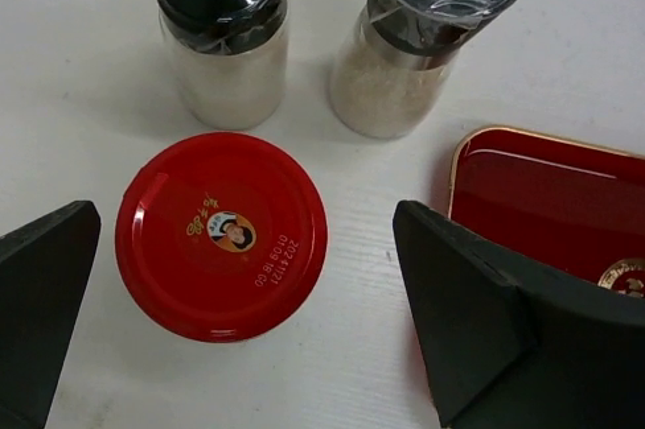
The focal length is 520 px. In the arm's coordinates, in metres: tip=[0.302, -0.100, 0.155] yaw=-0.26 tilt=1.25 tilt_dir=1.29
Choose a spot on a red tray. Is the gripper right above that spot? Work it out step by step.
Red tray: pixel (600, 214)
Where the gripper would land: (243, 220)
Offset right in the image ≈ 0.209 m
Offset up in the image ≈ 0.036 m
Image right, in the arm's axes = (cos(yaw), sin(yaw)) = (cos(-0.26), sin(-0.26)) = (0.966, -0.257)
Image up, in the arm's axes = (-sin(yaw), cos(yaw)) = (0.257, 0.966)
Move = offset right × image right + offset up × image up = 0.209 × (0.966, -0.257) + 0.036 × (0.257, 0.966) = (0.211, -0.019) m
Target = tip + move = (0.302, -0.100) + (0.211, -0.019) = (0.513, -0.119) m
Length of the move = √(0.211² + (-0.019)²) = 0.212 m
Lined up (within 0.02 m)? 0.212 ≥ 0.02, so no
